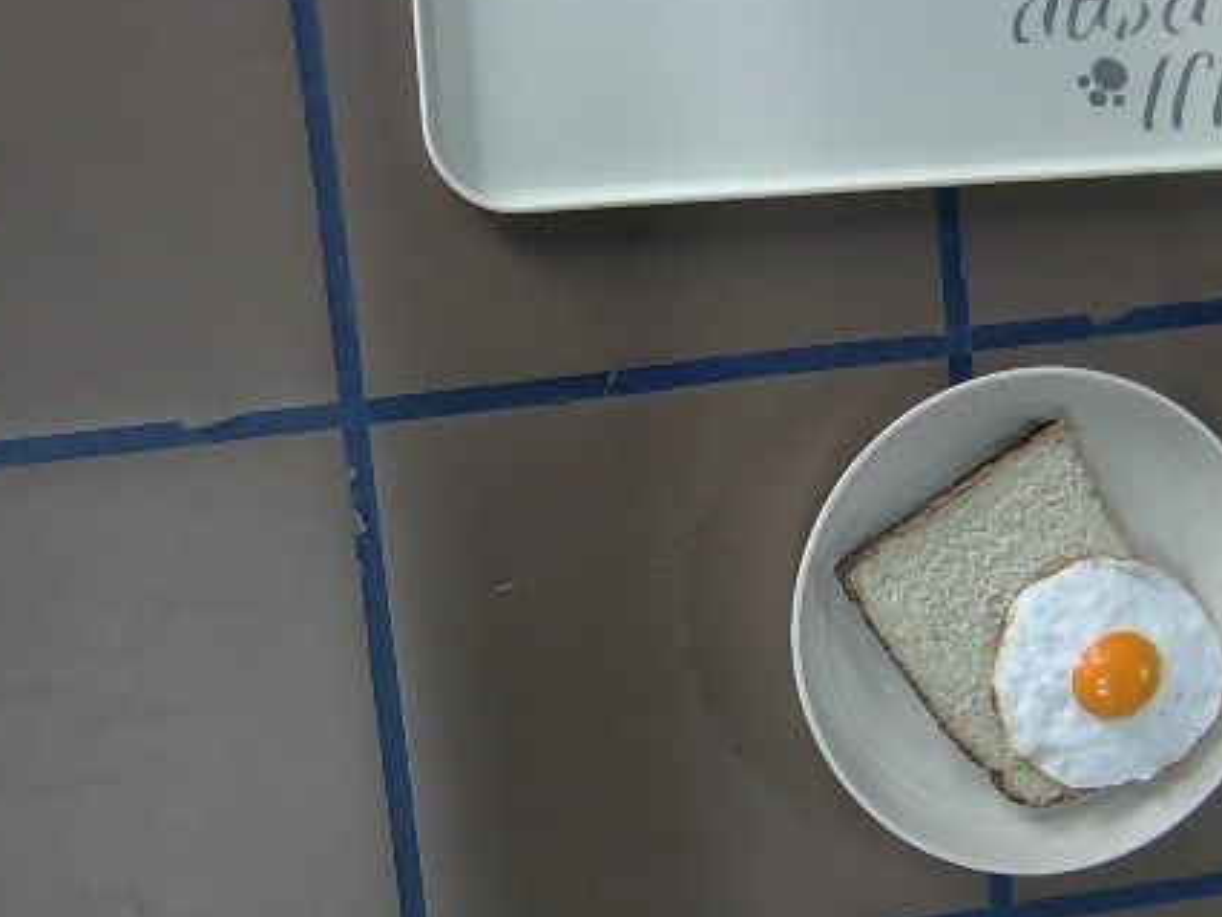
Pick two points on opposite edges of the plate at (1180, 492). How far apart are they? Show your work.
Actual size ≈ 20.0 cm
Edge pixels: (1037, 369), (1037, 872)
Size in pixels = 872 - 369 = 503 px
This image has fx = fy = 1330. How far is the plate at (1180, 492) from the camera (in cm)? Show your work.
Depth = focal length · actual size / size in pixels = 1330 · 20.0 / 503 = 52.9 cm
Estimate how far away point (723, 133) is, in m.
0.515
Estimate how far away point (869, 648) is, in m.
0.530
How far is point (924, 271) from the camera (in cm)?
52.8
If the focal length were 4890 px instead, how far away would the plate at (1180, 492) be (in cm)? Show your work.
Depth = focal length · actual size / size in pixels = 4890 · 20.0 / 503 = 194.4 cm
